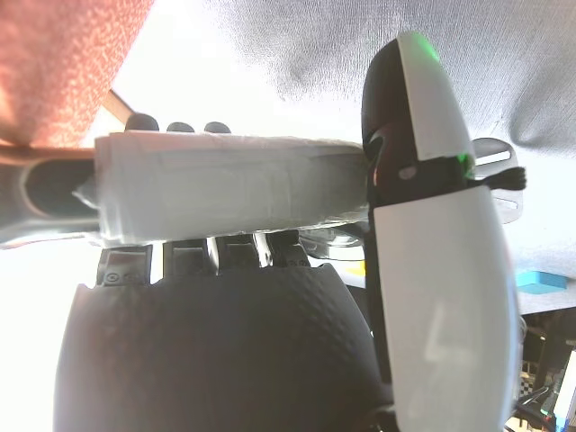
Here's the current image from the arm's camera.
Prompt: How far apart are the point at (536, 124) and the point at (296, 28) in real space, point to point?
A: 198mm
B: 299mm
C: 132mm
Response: C

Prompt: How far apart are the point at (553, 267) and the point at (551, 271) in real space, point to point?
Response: 13mm

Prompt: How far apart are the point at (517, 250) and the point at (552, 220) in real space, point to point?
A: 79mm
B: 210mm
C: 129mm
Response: A

